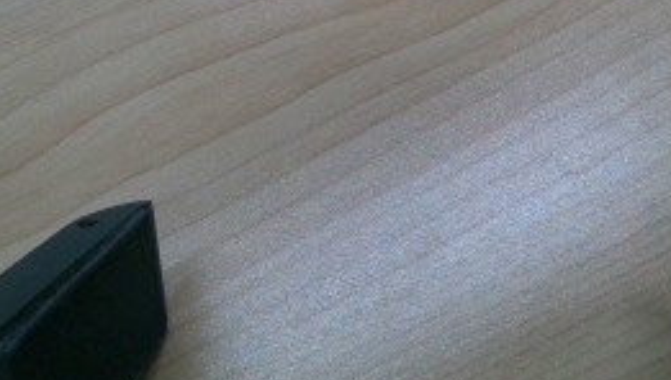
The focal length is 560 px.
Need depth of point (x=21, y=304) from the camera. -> 6 cm
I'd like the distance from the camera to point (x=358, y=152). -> 12 cm
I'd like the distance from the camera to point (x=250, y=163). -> 12 cm
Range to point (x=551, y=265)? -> 10 cm
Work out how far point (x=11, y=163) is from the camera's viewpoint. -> 12 cm
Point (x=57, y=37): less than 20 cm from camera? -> yes
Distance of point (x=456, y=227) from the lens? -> 11 cm
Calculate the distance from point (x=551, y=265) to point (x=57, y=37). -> 12 cm
